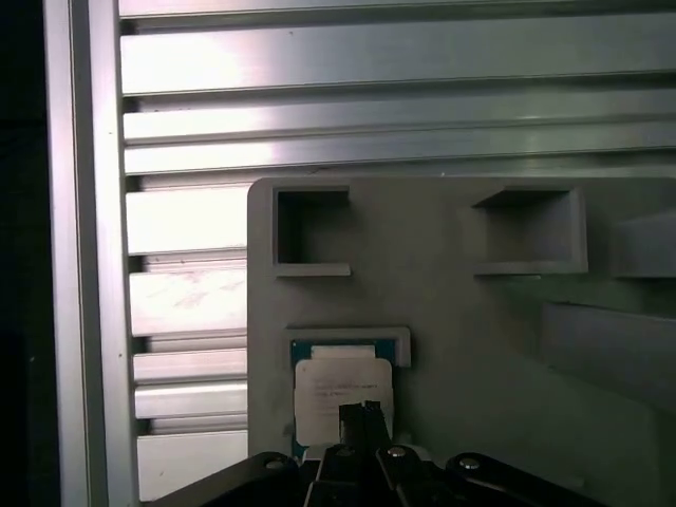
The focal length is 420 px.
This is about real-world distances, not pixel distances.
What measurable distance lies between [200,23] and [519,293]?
0.21 metres

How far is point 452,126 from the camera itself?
0.694 feet

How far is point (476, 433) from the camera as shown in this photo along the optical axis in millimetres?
200

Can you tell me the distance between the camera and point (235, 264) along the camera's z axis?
8.15 inches

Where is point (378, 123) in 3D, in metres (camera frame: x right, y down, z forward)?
(0.022, -0.068, 0.211)

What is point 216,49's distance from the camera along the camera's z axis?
0.688 ft

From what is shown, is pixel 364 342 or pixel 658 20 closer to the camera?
pixel 364 342

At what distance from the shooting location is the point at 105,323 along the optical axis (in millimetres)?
204

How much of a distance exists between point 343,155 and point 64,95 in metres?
0.14

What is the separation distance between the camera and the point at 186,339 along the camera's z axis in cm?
20.6

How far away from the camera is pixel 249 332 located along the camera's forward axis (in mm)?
199

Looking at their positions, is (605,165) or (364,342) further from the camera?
(605,165)

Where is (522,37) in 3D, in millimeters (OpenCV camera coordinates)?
(96, -113, 213)

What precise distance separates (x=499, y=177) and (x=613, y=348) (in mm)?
91

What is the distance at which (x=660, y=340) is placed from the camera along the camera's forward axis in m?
0.13

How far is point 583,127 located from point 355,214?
0.416ft

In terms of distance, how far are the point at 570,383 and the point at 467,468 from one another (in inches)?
5.03

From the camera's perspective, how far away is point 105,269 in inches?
8.08

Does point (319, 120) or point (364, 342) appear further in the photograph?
point (319, 120)

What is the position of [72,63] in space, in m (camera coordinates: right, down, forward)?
(-0.132, -0.097, 0.208)

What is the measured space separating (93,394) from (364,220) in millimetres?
157
